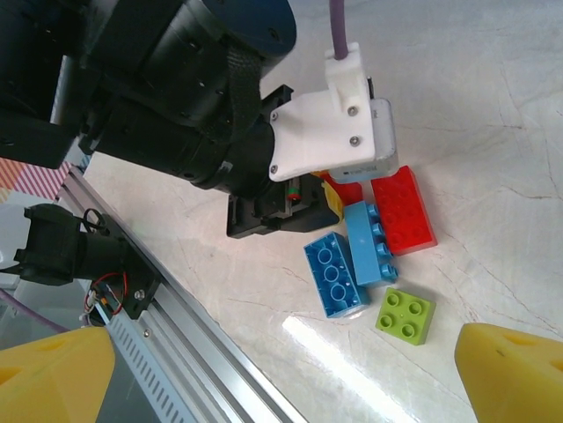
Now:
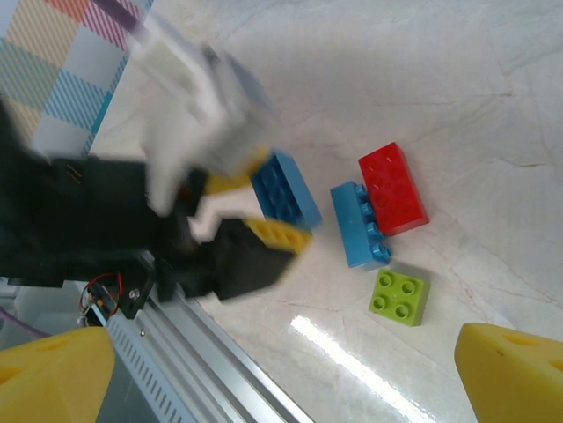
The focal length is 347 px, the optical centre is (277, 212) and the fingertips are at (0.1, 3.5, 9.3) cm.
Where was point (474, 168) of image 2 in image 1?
[483, 196]
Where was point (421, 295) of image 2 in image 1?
[427, 316]
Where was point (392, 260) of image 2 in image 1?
[399, 279]
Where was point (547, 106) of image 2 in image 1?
[556, 141]
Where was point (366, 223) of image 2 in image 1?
[376, 243]
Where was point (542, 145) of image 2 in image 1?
[549, 179]
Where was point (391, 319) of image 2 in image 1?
[397, 337]
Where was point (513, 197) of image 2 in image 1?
[519, 227]
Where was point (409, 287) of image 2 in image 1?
[416, 308]
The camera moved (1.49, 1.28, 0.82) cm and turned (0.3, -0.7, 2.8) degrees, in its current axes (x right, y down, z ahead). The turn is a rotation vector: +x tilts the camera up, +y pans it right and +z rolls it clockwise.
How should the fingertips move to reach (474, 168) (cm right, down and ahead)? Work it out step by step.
In image 1: (483, 196)
Lens distortion: small
With the camera's turn undone = (483, 196) rotated by (-0.3, 0.7, -2.8) degrees = (488, 187)
Parallax in y = 187 - 168 = 19 px
Pixels from centre = 187 - 212 = -25 px
Depth = (focal length * move down - pixels from centre * move ahead) / parallax = (347 * 1.28 - (-25) * 0.82) / 19 = (444.16 - (-20.5)) / 19 = 464.66 / 19 = 24.5 cm
Right of the camera = (x - centre x) * depth / focal length = (474 - 277) * 24.5 / 347 = 13.9 cm
Down from the camera = (y - centre y) * depth / focal length = (168 - 212) * 24.5 / 347 = -3.1 cm
Offset = (right, down, depth) - fingertips = (13.9, -3.1, 24.5) - (0.1, 3.5, 9.3) = (13.8, -6.6, 15.2) cm
Would closing now pinch that exact spot? no
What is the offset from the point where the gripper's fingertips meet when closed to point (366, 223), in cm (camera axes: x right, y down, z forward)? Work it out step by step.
In image 1: (376, 243)
Lens distortion: small
With the camera's turn undone = (376, 243) rotated by (-0.3, 0.7, -2.8) degrees = (382, 240)
Parallax in y = 240 - 223 = 17 px
Pixels from centre = 240 - 212 = 28 px
Depth = (focal length * move down - pixels from centre * move ahead) / parallax = (347 * 1.28 - 28 * 0.82) / 17 = (444.16 - 22.96) / 17 = 421.2 / 17 = 24.8 cm
Right of the camera = (x - centre x) * depth / focal length = (366 - 277) * 24.8 / 347 = 6.4 cm
Down from the camera = (y - centre y) * depth / focal length = (223 - 212) * 24.8 / 347 = 0.8 cm
Offset = (right, down, depth) - fingertips = (6.4, 0.8, 24.8) - (0.1, 3.5, 9.3) = (6.3, -2.7, 15.5) cm
Would closing now pinch that exact spot? no
